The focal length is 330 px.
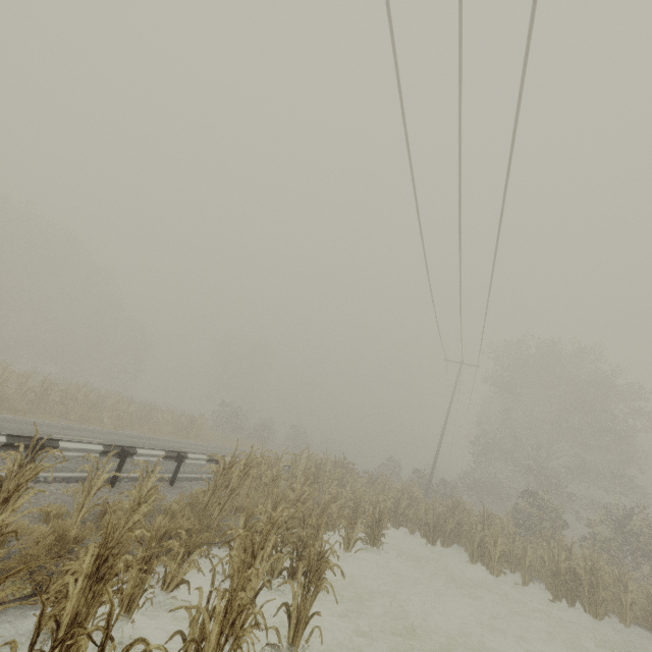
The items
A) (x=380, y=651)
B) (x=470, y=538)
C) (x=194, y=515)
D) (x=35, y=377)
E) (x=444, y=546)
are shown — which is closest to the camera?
(x=380, y=651)

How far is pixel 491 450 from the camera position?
29797mm

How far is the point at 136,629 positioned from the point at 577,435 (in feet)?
104

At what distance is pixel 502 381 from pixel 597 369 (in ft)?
23.8

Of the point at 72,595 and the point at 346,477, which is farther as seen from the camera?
the point at 346,477

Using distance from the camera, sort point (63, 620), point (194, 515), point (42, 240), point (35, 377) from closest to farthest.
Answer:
1. point (63, 620)
2. point (194, 515)
3. point (35, 377)
4. point (42, 240)

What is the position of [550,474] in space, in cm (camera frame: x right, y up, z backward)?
(1649, -1088, -2394)

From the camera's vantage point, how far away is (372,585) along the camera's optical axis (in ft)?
29.3

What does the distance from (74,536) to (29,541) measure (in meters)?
0.63

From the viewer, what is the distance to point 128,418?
20.1 meters

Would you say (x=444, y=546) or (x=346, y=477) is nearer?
(x=444, y=546)

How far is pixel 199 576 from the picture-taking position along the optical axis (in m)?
6.18

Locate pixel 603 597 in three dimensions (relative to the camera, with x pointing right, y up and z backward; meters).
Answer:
(8.61, -8.42, -10.11)

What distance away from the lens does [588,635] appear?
29.7 ft

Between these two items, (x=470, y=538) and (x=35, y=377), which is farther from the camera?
(x=35, y=377)

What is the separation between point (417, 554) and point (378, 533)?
3370mm

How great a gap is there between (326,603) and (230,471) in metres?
3.56

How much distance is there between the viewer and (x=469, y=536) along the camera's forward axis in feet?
41.1

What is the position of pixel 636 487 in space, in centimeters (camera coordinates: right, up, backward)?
(2221, -1156, -2334)

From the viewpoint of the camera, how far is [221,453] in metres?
17.9
